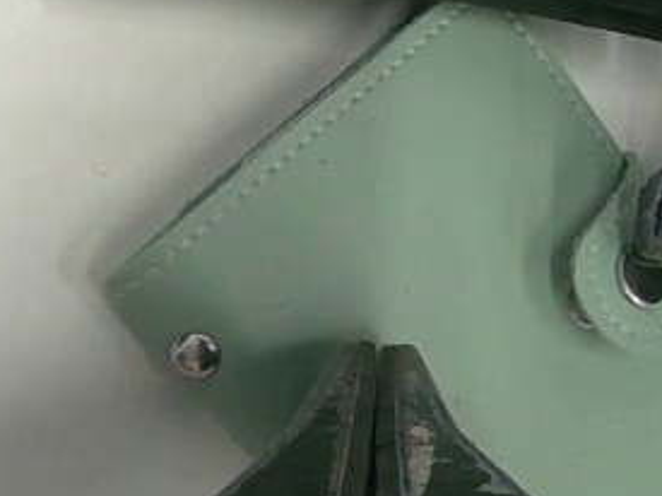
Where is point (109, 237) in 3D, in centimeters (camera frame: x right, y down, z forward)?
(-3.2, -0.2, 15.2)

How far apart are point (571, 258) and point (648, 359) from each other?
0.022m

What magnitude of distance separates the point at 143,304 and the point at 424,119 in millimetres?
51

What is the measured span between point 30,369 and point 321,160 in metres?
0.050

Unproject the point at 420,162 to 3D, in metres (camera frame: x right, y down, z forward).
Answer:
(0.014, -0.013, 0.159)

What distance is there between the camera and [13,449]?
0.462ft

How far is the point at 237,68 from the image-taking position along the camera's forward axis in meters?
0.166

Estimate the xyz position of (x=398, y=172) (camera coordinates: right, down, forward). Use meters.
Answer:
(0.010, -0.012, 0.158)

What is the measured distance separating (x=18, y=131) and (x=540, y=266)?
81mm

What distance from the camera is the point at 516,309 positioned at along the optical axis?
161 mm

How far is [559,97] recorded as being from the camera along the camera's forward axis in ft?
0.558

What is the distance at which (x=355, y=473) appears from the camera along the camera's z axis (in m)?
0.098

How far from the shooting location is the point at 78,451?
5.68 inches

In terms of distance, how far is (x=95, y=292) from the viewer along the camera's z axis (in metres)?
0.150

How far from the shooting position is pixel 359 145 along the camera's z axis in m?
0.156

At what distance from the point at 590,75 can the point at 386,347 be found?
0.087 metres

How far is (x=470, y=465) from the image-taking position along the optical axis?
0.098m
